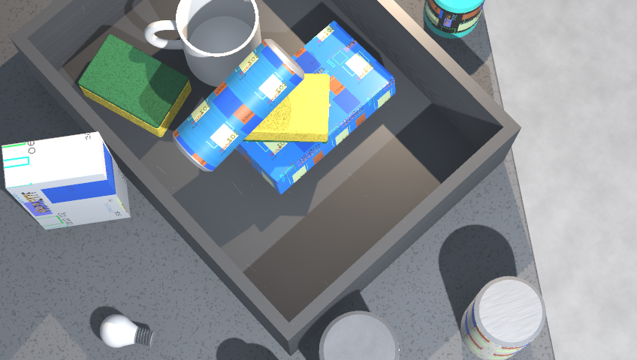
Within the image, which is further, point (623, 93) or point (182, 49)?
point (623, 93)

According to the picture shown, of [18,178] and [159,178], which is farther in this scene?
[159,178]

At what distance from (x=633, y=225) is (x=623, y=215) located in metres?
0.024

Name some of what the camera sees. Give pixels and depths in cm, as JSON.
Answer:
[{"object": "can", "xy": [238, 106], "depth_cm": 121.3}, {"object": "box", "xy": [66, 180], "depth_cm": 116.2}]

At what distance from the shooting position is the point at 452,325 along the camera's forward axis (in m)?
1.305

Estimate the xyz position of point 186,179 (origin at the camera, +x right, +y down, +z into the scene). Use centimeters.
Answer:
(-13.6, 0.0, 133.9)

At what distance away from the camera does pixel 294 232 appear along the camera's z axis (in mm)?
1326

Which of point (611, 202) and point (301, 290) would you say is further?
point (611, 202)

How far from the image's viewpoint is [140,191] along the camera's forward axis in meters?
1.335

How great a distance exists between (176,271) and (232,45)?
0.248 metres

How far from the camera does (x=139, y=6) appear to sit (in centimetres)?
138.6

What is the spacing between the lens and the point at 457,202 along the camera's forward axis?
4.367ft

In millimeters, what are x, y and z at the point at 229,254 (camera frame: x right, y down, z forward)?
(-91, 76, 1320)

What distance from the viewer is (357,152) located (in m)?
1.347

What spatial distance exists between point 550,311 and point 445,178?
868 mm

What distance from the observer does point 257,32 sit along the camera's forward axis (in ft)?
4.233

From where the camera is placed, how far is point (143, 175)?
4.000ft

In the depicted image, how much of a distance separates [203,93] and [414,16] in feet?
0.789
